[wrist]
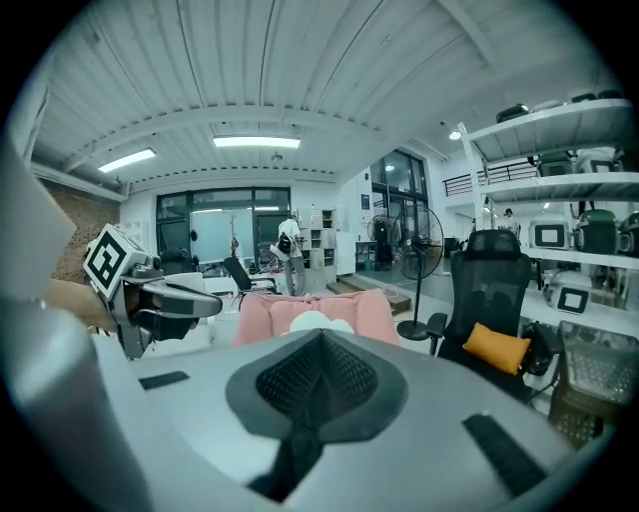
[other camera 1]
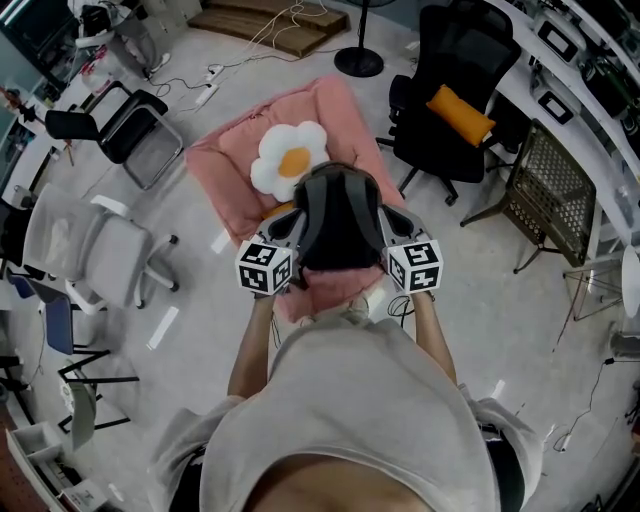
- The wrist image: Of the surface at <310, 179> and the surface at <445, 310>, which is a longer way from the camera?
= surface at <310, 179>
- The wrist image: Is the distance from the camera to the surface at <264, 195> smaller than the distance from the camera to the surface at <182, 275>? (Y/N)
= N
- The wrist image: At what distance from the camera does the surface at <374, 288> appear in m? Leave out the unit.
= 2.68
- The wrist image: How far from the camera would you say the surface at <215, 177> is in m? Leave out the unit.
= 2.88
